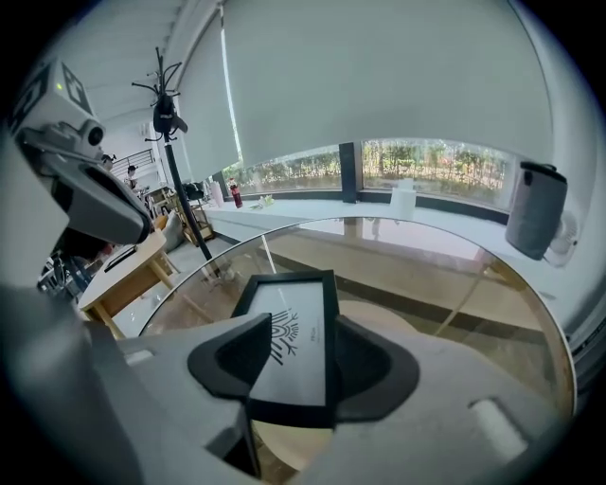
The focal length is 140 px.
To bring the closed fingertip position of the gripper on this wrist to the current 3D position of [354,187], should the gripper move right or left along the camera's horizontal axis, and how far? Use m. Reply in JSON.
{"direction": "right", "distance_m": 0.273}

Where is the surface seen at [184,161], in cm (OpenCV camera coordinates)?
(-219.9, -147.0, 195.3)

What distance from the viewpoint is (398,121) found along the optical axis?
0.41 meters

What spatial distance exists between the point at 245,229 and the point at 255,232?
0.14 metres

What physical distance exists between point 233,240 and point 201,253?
0.59m

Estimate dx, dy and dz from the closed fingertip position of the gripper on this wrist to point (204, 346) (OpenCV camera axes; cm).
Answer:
(-3.6, -0.8, -6.1)

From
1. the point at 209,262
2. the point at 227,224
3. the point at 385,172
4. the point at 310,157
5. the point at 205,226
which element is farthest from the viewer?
the point at 205,226

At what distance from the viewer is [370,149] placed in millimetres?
685

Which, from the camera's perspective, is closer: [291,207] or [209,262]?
[209,262]

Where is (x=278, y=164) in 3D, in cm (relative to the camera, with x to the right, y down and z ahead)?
(-21.6, -65.9, 112.2)

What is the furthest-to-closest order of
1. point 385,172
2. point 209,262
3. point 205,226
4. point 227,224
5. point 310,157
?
point 205,226 > point 227,224 > point 310,157 > point 385,172 > point 209,262

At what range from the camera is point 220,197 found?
4.787ft

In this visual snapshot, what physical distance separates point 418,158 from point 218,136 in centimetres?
171.3

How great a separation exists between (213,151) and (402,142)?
178.8cm

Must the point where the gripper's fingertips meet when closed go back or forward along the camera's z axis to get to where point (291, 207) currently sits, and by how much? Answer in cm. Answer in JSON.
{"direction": "forward", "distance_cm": 74.6}

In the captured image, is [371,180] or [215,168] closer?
[371,180]

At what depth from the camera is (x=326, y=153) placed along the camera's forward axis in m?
0.85

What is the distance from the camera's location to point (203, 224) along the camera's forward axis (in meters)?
1.97

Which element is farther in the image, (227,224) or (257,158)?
(227,224)

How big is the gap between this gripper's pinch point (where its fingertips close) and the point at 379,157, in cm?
90.2

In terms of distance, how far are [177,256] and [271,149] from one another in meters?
1.97

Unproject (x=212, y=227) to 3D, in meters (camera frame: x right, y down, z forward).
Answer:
(-1.268, -0.191, 1.777)

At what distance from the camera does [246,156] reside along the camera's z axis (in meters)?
1.02

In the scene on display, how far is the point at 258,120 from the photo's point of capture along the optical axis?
0.78 m

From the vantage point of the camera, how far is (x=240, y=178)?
156.0cm

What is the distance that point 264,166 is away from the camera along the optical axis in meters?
1.23

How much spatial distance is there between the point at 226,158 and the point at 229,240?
89.0 cm
